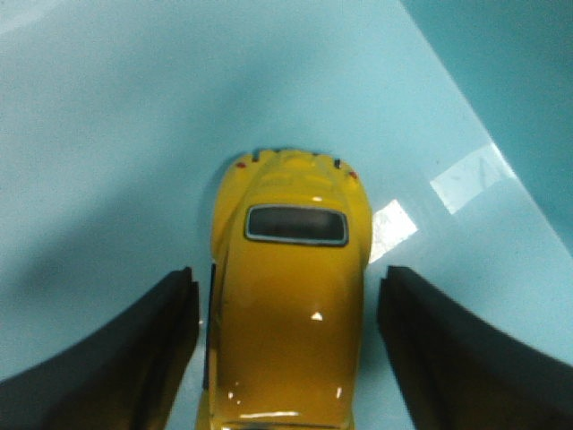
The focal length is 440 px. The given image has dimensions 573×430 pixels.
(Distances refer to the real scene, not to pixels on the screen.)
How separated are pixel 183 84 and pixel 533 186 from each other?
12.1cm

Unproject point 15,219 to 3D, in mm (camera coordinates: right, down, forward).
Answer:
(-88, 8, 144)

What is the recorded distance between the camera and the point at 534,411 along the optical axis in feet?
0.200

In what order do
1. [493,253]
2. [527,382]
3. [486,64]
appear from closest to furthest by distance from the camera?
[527,382] < [486,64] < [493,253]

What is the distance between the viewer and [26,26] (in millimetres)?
143

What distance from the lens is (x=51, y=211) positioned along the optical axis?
0.473ft

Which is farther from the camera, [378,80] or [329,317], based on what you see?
[378,80]

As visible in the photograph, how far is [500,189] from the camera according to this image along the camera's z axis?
0.149 m

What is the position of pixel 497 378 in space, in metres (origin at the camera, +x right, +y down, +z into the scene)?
(0.033, 0.028, 0.069)

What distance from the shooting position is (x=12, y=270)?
0.144 metres

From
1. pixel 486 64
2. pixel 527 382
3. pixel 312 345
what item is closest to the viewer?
pixel 527 382

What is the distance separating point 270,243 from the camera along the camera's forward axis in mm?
110

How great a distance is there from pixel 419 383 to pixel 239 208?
6.0 cm

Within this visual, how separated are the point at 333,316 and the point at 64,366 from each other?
0.059 metres

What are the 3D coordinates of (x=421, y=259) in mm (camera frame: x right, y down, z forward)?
(45, 22, 149)

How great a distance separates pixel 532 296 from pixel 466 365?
0.090 m

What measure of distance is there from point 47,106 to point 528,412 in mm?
150

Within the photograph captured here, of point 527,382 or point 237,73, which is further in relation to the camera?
point 237,73

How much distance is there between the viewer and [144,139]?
5.70 inches

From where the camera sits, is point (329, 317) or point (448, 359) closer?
point (448, 359)

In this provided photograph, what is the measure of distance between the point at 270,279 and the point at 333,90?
0.233 feet

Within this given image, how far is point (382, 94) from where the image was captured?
14.7 cm

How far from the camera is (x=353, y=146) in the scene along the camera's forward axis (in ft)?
0.484
